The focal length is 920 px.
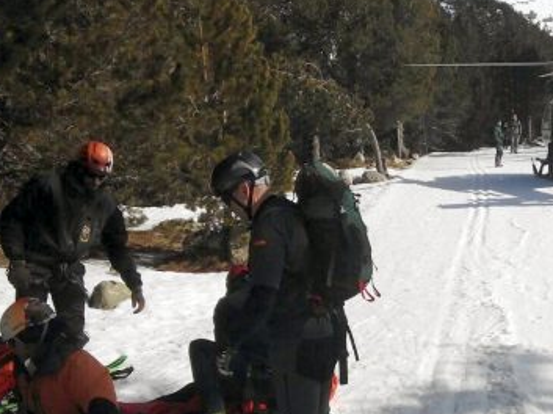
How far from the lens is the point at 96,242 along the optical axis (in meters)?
6.68

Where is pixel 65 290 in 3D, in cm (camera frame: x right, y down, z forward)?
(-141, 57, 643)

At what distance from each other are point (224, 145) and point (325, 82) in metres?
15.1

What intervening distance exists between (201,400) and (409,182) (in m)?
19.0

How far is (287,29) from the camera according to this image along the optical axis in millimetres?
30544

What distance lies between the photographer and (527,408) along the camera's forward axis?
6.39 m

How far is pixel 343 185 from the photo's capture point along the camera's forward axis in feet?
14.6

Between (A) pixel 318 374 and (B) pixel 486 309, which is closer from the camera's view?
(A) pixel 318 374

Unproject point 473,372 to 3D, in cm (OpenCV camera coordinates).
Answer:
(163, 137, 739)

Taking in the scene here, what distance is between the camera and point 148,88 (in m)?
12.3

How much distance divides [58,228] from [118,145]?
591 cm

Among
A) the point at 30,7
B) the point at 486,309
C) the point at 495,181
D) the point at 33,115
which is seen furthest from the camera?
the point at 495,181

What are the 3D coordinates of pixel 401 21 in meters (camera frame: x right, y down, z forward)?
(4.57, -6.72, 33.47)

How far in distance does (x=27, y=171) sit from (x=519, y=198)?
11.1 meters

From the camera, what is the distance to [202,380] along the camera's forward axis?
21.5ft

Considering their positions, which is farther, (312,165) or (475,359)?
(475,359)

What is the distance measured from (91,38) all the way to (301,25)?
1974 centimetres

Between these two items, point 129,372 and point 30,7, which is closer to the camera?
point 30,7

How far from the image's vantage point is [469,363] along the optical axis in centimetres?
769

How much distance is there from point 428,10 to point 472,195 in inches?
755

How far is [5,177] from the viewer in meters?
13.6

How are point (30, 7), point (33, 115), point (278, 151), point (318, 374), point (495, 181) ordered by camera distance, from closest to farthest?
1. point (318, 374)
2. point (30, 7)
3. point (33, 115)
4. point (278, 151)
5. point (495, 181)

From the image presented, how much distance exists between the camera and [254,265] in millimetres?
4290
